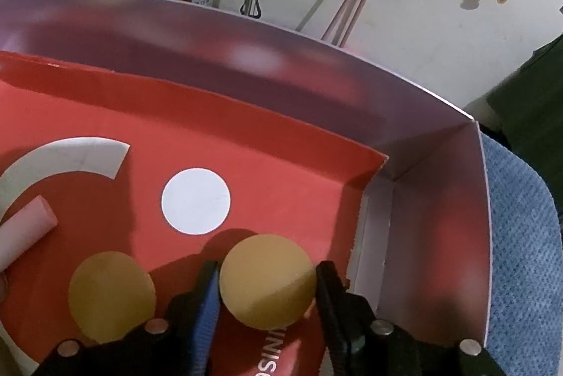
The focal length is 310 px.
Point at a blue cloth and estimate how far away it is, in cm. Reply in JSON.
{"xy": [516, 191], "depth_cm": 19.7}
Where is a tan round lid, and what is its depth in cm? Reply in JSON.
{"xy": [268, 279], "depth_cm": 11.0}
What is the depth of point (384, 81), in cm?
10.7
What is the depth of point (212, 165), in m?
0.14
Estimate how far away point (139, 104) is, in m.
0.14
